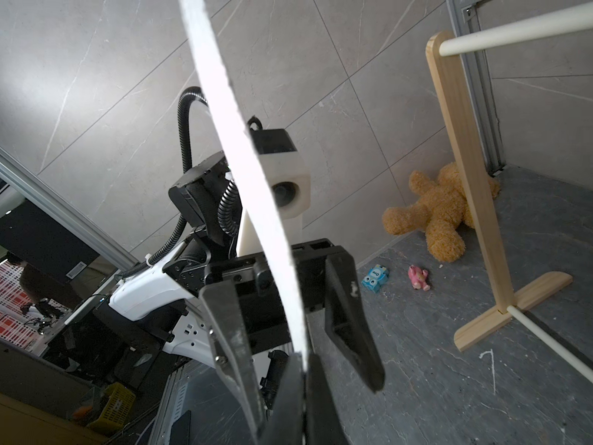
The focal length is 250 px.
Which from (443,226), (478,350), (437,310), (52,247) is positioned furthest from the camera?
(52,247)

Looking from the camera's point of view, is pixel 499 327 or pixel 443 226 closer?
pixel 499 327

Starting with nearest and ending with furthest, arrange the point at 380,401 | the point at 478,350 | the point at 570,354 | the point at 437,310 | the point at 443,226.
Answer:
the point at 570,354 < the point at 478,350 < the point at 380,401 < the point at 437,310 < the point at 443,226

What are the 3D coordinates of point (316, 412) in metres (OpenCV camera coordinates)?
(0.005, 0.046, 0.064)

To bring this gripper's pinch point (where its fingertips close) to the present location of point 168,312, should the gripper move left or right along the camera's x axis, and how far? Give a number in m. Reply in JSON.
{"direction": "left", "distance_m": 0.232}

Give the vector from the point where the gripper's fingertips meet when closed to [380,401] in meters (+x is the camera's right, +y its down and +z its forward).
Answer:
(0.160, 0.274, 0.383)

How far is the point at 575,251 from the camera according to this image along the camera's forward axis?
1.459ft

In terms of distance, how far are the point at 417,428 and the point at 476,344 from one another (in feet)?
0.569

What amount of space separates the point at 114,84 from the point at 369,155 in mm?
609

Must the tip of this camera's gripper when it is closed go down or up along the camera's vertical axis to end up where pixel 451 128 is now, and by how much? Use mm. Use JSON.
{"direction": "up", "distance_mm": 157}

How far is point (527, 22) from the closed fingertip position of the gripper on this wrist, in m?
0.257

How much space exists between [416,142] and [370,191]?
0.173 metres

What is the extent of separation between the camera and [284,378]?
78mm

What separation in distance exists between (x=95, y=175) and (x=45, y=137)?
0.110 metres

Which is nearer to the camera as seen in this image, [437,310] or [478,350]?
[478,350]

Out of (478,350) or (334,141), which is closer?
(478,350)

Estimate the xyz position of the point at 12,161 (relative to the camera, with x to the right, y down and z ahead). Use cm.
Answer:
(-63.2, -12.6, 58.1)

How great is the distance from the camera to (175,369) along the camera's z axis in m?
0.928

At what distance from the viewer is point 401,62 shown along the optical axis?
1.942 feet

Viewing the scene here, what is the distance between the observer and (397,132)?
660 millimetres

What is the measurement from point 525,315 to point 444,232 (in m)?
0.194

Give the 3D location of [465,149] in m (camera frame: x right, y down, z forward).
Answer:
(0.212, -0.085, 0.302)

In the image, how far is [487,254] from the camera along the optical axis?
0.375 metres

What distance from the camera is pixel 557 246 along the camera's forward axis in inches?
18.41

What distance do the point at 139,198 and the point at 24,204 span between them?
286mm

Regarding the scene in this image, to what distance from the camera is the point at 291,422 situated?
0.204ft

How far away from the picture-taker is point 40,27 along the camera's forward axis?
49.7 cm
